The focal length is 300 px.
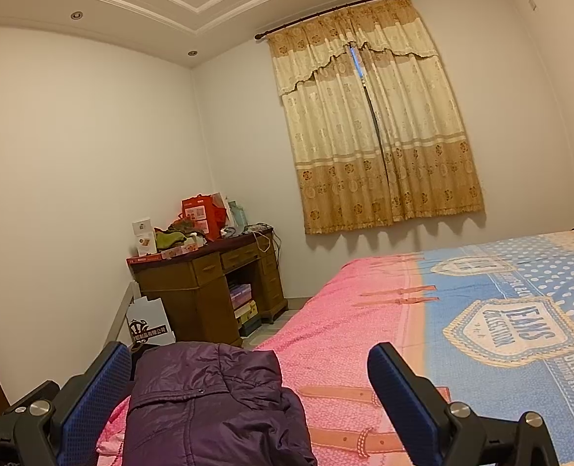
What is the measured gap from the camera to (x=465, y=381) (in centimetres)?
33.6

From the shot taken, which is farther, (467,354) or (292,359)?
(292,359)

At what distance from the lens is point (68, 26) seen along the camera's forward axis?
140.9 centimetres

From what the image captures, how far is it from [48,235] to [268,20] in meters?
2.446

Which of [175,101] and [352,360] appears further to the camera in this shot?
[175,101]

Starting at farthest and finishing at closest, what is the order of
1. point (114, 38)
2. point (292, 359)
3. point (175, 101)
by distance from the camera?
point (175, 101) → point (114, 38) → point (292, 359)

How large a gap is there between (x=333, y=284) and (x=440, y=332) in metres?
0.536

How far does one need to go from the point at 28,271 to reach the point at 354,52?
274.6 centimetres

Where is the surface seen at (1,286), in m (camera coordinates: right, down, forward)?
(-1.478, 0.250, 1.043)

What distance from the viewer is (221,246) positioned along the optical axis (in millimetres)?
2016

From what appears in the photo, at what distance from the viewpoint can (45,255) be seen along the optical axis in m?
1.321

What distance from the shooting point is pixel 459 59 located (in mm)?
1820

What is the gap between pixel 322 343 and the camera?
22.00 inches

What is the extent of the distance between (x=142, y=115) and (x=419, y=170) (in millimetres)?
2193

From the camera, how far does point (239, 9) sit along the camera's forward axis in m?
2.002

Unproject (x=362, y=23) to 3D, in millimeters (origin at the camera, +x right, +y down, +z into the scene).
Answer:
(690, -1753, 2056)

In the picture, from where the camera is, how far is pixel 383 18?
1977 millimetres

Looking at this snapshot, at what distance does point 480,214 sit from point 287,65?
196.9 centimetres

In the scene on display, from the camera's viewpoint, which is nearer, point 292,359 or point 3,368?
point 292,359

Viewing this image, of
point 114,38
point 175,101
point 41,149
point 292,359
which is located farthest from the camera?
point 175,101

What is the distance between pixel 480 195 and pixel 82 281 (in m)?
2.761

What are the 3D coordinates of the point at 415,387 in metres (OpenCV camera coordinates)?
(0.043, 0.048, 0.083)

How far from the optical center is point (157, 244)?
6.217 feet
